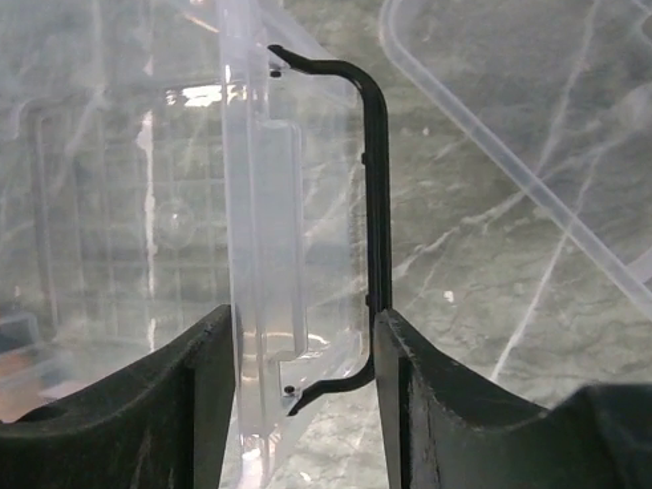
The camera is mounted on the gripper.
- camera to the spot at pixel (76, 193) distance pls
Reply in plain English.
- The spot at pixel (76, 193) lies at roughly 11.8 inches from the camera.
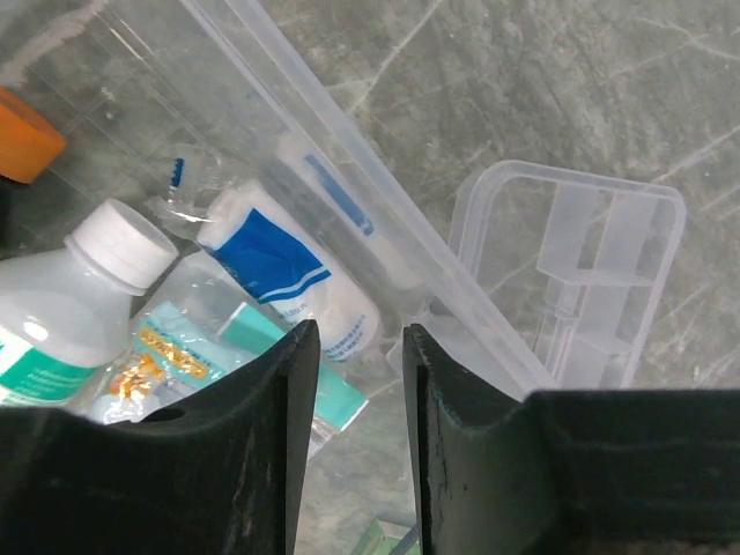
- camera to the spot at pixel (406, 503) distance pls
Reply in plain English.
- The spot at pixel (406, 503) lies at roughly 11.3 inches from the camera.
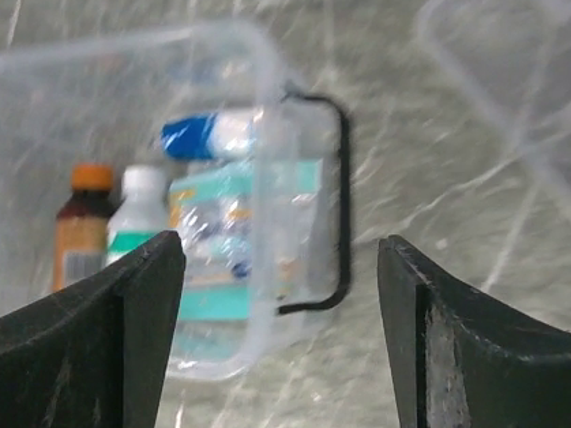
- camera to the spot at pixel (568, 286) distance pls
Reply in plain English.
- The spot at pixel (568, 286) lies at roughly 11.5 inches from the camera.
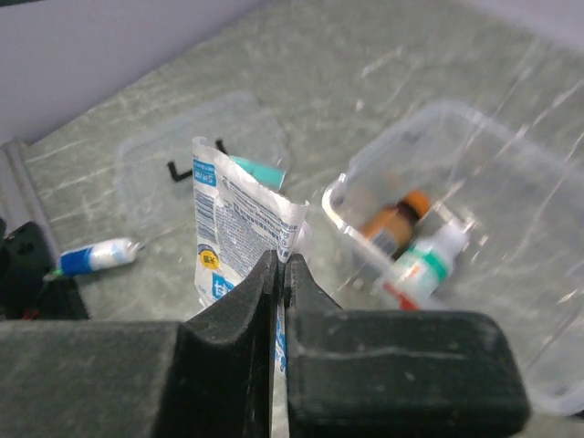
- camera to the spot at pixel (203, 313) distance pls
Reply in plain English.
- The spot at pixel (203, 313) lies at roughly 3.4 inches from the camera.
